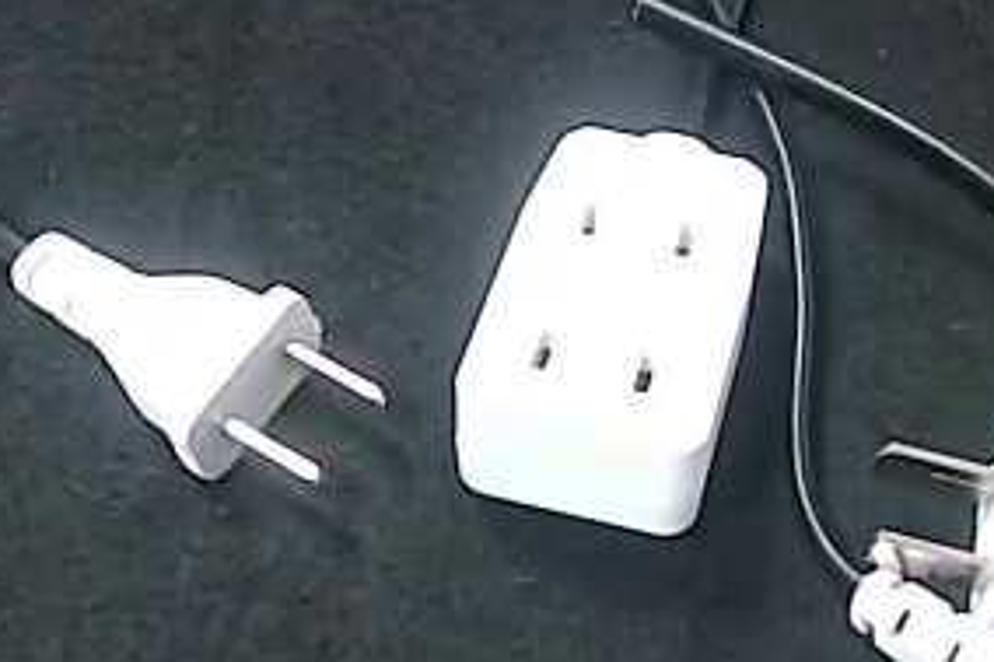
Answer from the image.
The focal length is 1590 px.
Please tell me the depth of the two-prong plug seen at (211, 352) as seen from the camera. Maybe 191 millimetres.
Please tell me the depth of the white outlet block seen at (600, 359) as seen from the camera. Maybe 181 millimetres.
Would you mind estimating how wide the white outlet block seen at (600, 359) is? Roughly 29 millimetres.
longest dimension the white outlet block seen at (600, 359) That's around 51 millimetres.
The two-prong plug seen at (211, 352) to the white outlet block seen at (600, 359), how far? The distance is about 48 millimetres.
